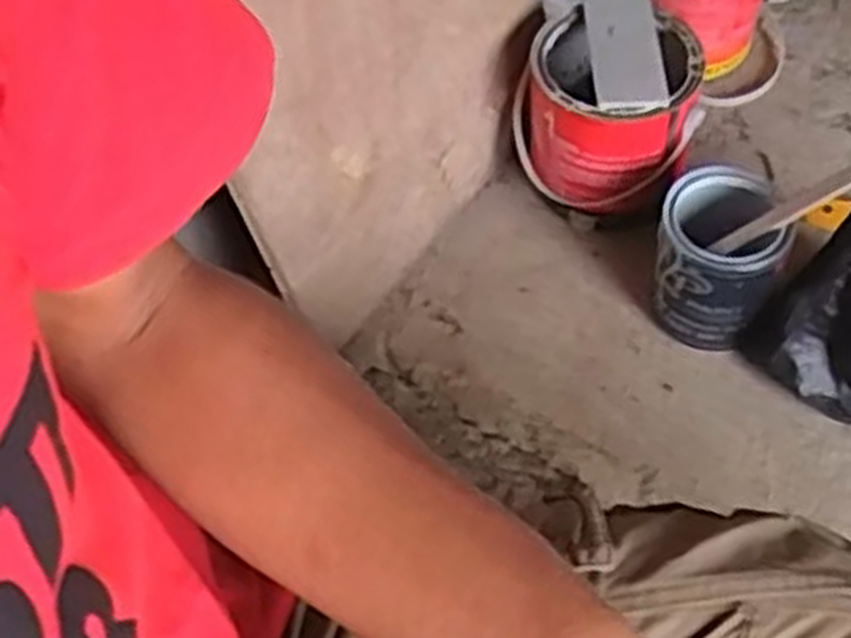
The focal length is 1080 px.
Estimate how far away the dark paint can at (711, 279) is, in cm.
92.7
